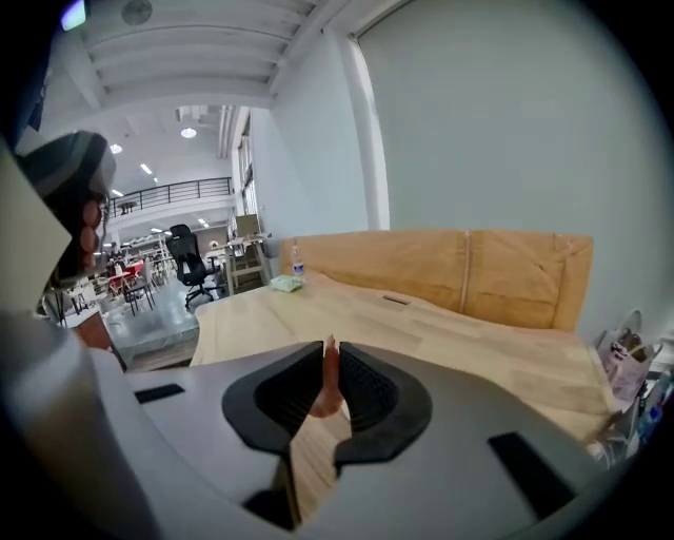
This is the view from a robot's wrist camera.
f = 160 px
**Could you estimate how far the surface at <363, 239> is from the camera (mm)?**
The picture puts the surface at <363, 239> at a depth of 786mm.

**Give the depth of the pink-orange shrimp at <329, 383> relative to the camera. (in mm)**
The camera is separated from the pink-orange shrimp at <329, 383> by 100mm.

**what is distance of the surface at <318, 138> to the camera
(in mm)**
The camera is separated from the surface at <318, 138> by 936mm.

**Can you tell if the surface at <255, 151> is more than 1300mm away from the camera? True or false?**
True

**What's nearer the camera in this picture, the surface at <274, 377> or the surface at <200, 197>?**
From the camera's viewpoint, the closer of the surface at <274, 377> and the surface at <200, 197> is the surface at <274, 377>.

**I'd like to know the distance between the surface at <318, 138> and the pink-orange shrimp at <329, 383>. (in mm)**
distance from the surface at <318, 138> to the pink-orange shrimp at <329, 383> is roughly 1298mm

**What's the depth to the surface at <460, 251> (mm)?**
From the lens, the surface at <460, 251> is about 457mm away.

**How far is the surface at <392, 143> from where the picture was taken (mm)?**
The surface at <392, 143> has a depth from the camera of 729mm.

